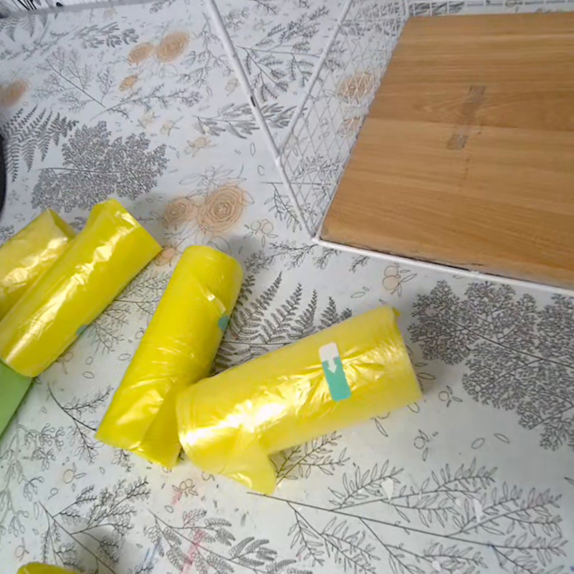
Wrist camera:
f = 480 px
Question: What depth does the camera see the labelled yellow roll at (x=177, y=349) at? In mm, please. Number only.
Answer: 297

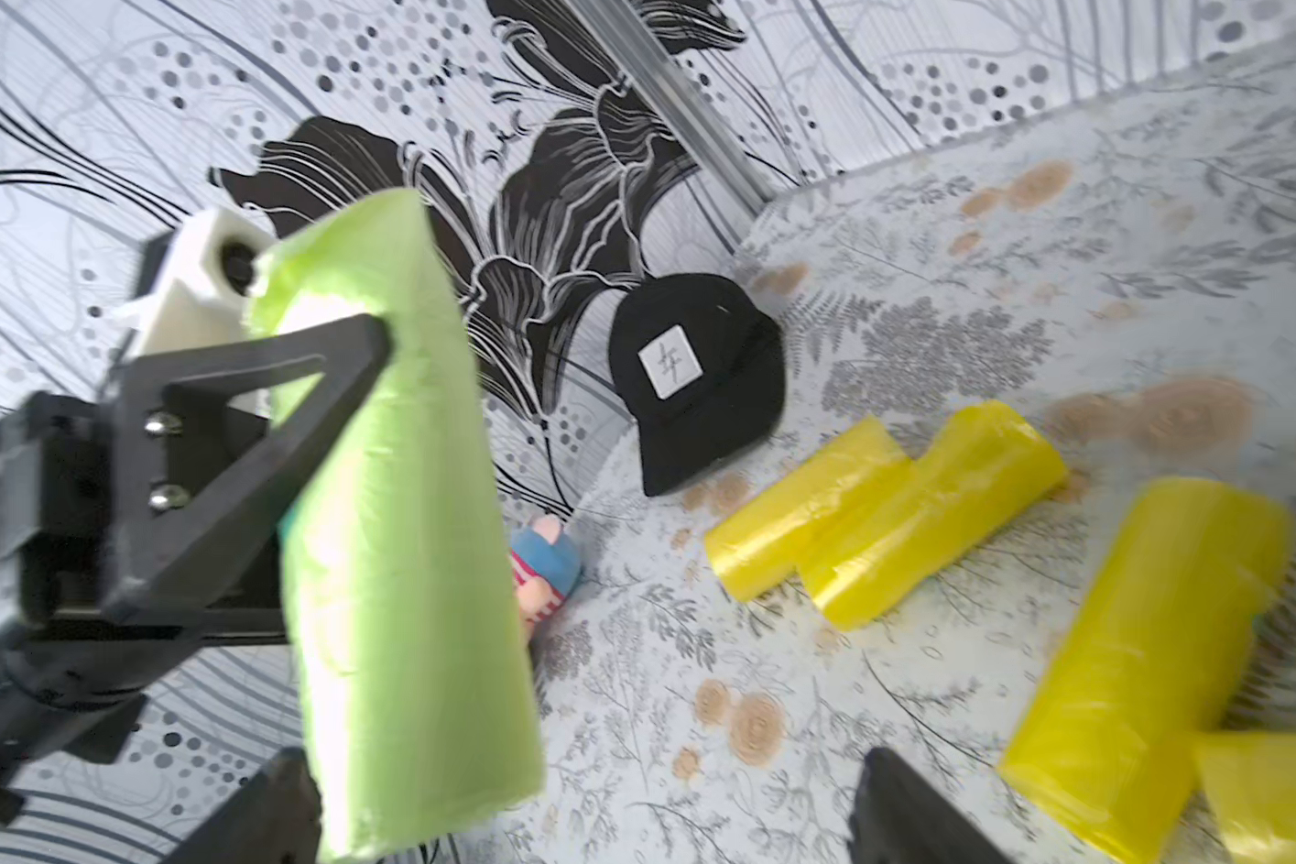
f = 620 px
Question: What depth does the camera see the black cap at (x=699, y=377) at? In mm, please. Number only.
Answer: 566

